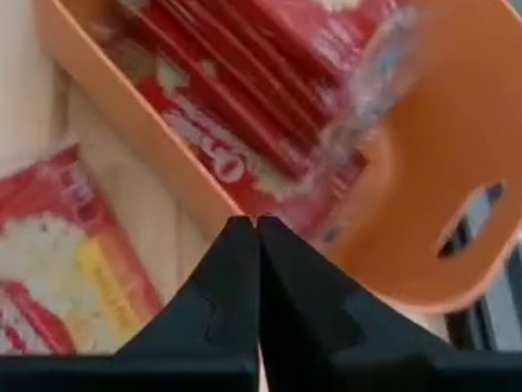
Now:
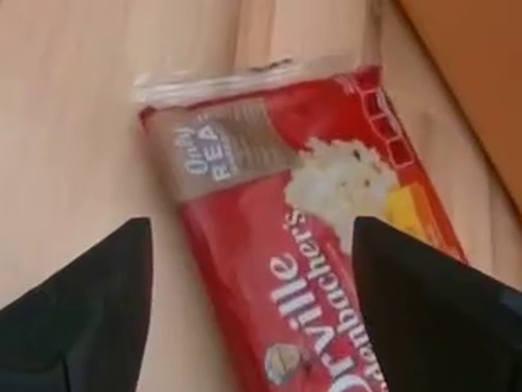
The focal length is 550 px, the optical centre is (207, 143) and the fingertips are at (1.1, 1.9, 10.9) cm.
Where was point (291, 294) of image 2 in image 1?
out of view
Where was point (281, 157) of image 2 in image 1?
out of view
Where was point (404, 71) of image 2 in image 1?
[91, 139]
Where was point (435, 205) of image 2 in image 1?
[122, 243]
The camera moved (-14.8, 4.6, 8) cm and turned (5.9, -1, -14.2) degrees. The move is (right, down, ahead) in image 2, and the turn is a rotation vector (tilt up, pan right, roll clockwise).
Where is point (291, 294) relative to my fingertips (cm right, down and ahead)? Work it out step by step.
Same point in image 1: out of view, so can't triangulate
Depth ≈ 16.5 cm
Right of the camera = (x − centre x) × depth ÷ focal length = (291 − 207) × 16.5 ÷ 550 = 2.5 cm
Down from the camera = (y − centre y) × depth ÷ focal length = (294 − 143) × 16.5 ÷ 550 = 4.5 cm
Offset = (right, down, depth) − fingertips = (2.5, 4.5, 16.5) − (1.1, 1.9, 10.9) = (1.4, 2.6, 5.6) cm
Would closing now pinch that exact spot? no
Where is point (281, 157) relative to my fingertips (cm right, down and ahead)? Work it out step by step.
Same point in image 1: out of view, so can't triangulate
Depth ≈ 18.0 cm
Right of the camera = (x − centre x) × depth ÷ focal length = (281 − 207) × 18.0 ÷ 550 = 2.4 cm
Down from the camera = (y − centre y) × depth ÷ focal length = (157 − 143) × 18.0 ÷ 550 = 0.5 cm
Offset = (right, down, depth) − fingertips = (2.4, 0.5, 18.0) − (1.1, 1.9, 10.9) = (1.3, -1.4, 7.1) cm
Would closing now pinch that exact spot? no
